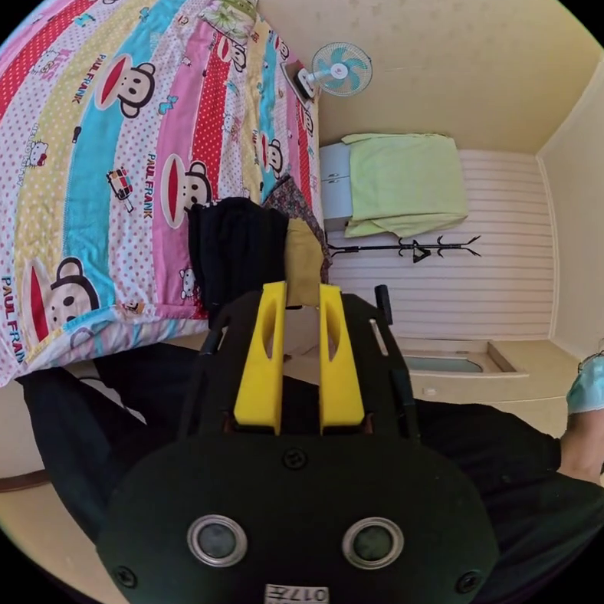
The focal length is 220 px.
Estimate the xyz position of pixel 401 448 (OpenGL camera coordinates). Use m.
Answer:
(0.027, -0.042, -0.049)

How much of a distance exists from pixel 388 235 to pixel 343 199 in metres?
0.622

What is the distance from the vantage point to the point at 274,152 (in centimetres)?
81.1

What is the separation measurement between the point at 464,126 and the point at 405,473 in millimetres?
2770

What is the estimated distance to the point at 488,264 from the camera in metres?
1.799

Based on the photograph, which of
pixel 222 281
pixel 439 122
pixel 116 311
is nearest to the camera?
pixel 116 311

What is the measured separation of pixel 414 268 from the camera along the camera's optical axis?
2145 millimetres

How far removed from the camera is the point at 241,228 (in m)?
0.482

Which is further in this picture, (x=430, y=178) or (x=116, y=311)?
(x=430, y=178)

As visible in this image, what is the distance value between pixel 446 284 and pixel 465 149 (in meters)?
1.705

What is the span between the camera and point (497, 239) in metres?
1.717

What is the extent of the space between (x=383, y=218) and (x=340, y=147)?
91.4cm

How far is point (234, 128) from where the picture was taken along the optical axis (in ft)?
1.941

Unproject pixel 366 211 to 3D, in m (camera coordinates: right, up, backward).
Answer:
(0.628, 0.884, -1.944)

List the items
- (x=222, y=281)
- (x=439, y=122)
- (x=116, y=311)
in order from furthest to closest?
(x=439, y=122), (x=222, y=281), (x=116, y=311)

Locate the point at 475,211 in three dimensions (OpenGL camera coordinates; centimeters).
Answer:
(191.3, 97.2, -177.4)

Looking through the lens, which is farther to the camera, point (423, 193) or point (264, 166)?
point (423, 193)

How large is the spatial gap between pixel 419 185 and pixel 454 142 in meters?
0.751

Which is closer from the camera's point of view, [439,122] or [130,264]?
[130,264]

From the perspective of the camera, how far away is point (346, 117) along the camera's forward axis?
5.167ft

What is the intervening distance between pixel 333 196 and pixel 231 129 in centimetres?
163.7

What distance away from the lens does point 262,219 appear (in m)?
0.494

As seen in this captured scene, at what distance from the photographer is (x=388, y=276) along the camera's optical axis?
2.278 meters
